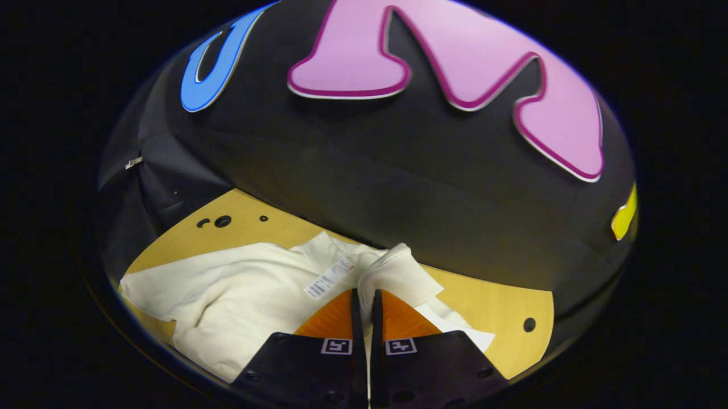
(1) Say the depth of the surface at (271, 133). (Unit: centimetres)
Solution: approx. 22.0cm
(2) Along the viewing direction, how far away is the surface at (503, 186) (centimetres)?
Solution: approx. 16.5cm
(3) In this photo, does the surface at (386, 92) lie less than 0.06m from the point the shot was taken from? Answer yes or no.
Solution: no
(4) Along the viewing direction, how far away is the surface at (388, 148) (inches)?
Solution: approx. 7.4in
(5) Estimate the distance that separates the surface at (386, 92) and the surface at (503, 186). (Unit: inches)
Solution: approx. 6.6in
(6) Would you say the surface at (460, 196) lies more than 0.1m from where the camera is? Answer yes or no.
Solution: yes
